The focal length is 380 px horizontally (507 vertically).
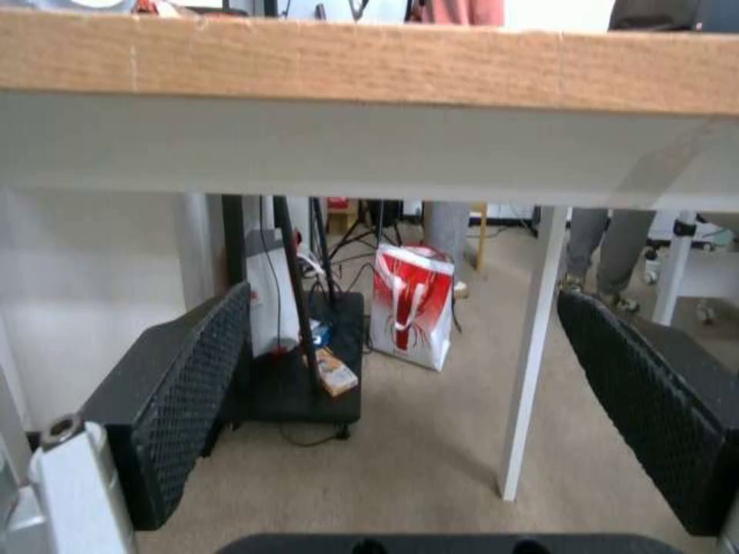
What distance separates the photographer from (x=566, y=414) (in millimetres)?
1176

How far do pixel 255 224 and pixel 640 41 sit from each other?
125.0cm

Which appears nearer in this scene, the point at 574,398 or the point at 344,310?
the point at 574,398

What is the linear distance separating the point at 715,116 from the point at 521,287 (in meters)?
1.988

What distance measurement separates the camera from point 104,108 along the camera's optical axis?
5.75 inches

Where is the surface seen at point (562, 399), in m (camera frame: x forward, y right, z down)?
(1.233, 0.634, 0.306)

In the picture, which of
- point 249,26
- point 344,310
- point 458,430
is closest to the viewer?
point 249,26

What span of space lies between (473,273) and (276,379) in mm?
1316

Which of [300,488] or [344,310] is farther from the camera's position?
[344,310]

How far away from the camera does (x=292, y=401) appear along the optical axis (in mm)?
1061

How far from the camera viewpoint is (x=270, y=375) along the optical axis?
1.146m

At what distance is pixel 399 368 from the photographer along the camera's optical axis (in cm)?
134.6

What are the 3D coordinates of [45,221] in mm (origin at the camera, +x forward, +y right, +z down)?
(814, -717, -90)

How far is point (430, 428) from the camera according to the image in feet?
3.646

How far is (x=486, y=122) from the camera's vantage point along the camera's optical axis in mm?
149

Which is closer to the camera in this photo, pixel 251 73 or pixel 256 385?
pixel 251 73

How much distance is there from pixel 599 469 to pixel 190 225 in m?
1.156

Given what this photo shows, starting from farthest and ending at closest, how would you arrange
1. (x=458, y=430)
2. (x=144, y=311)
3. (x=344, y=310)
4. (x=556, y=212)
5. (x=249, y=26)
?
(x=344, y=310) → (x=458, y=430) → (x=144, y=311) → (x=556, y=212) → (x=249, y=26)

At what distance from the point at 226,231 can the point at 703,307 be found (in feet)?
6.891

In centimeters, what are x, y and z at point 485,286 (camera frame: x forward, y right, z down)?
(197.0, 60.3, 3.9)

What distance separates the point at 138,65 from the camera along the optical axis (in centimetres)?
12.2

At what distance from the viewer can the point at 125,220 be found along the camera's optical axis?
0.819 metres

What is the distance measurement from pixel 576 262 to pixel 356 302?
3.529 ft
